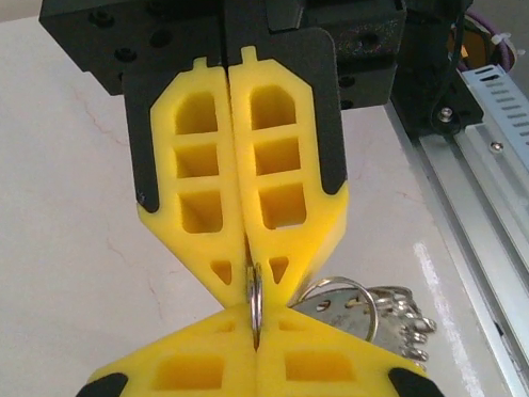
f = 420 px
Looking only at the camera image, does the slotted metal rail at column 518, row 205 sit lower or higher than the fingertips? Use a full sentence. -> The slotted metal rail at column 518, row 205 is higher in the camera image.
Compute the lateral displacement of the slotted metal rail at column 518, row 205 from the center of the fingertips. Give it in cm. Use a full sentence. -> The horizontal offset in the image from the tool tip to the slotted metal rail at column 518, row 205 is 20 centimetres to the right.
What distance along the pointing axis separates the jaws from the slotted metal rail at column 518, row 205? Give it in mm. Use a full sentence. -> The approach depth from the fingertips to the slotted metal rail at column 518, row 205 is about 212 millimetres.
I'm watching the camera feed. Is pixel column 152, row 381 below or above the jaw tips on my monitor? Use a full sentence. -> In the picture, pixel column 152, row 381 is below the jaw tips.
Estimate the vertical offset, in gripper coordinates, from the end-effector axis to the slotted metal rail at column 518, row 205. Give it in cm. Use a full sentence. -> For the arm to point straight at the slotted metal rail at column 518, row 205, its up/down shift in the end effector's frame is 9 centimetres down.
